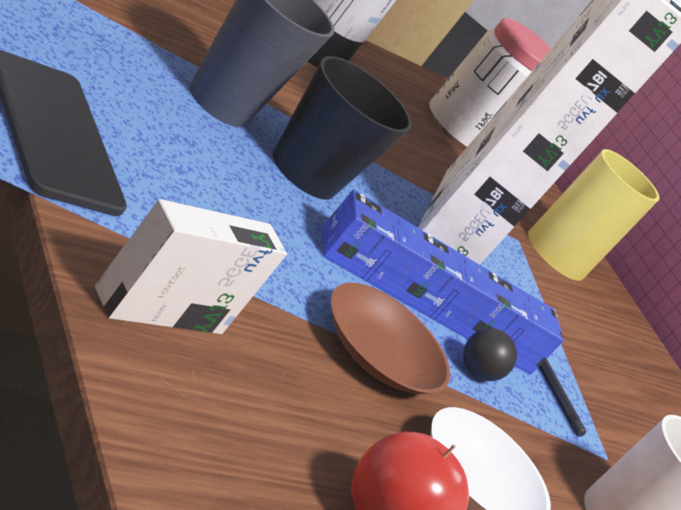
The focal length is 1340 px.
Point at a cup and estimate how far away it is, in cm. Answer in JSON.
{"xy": [257, 56], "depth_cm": 101.6}
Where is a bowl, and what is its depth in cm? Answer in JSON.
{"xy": [389, 339], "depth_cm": 95.0}
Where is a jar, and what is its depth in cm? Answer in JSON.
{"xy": [486, 80], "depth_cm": 131.9}
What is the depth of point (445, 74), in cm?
379.0
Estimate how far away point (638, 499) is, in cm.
92.1
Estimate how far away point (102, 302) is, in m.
0.775
